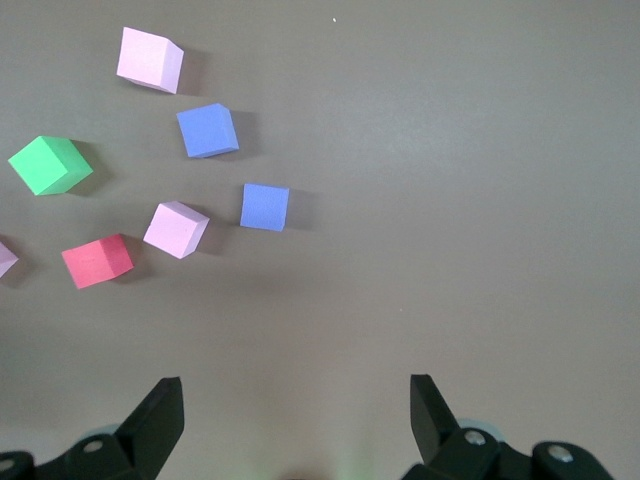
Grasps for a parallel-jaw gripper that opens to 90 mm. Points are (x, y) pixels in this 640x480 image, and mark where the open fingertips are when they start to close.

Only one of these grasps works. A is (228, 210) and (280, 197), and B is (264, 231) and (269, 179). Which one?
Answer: B

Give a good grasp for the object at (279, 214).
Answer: [[240, 202], [293, 209]]

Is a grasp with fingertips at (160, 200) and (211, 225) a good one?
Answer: Yes

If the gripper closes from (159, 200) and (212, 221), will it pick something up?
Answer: Yes

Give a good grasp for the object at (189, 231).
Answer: [[158, 200], [208, 235]]

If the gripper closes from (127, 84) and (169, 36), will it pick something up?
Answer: Yes

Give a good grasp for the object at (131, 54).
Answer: [[140, 90], [163, 34]]

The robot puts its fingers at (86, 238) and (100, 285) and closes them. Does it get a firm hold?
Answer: Yes

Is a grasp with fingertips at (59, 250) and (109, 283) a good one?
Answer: No

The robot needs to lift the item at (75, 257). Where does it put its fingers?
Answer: [[75, 242], [124, 277]]

